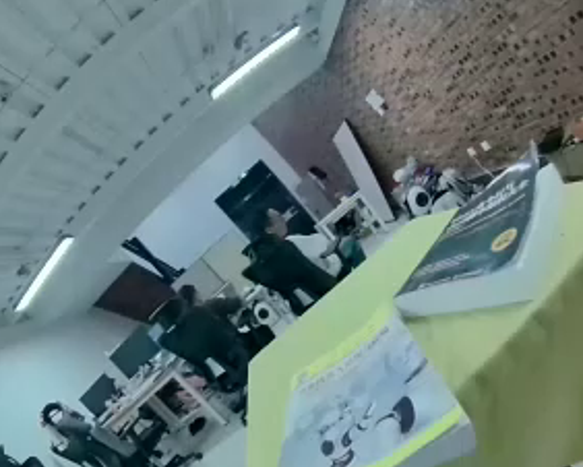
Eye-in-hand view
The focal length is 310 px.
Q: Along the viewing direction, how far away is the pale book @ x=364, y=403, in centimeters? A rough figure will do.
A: 28 centimeters
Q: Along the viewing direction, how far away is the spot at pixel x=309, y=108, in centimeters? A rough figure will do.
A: 609 centimeters
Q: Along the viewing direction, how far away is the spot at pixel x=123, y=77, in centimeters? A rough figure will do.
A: 266 centimeters
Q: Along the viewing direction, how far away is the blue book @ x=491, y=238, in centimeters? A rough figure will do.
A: 34 centimeters
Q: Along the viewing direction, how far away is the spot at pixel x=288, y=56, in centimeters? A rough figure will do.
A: 445 centimeters
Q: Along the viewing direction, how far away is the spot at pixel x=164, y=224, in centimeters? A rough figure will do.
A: 569 centimeters
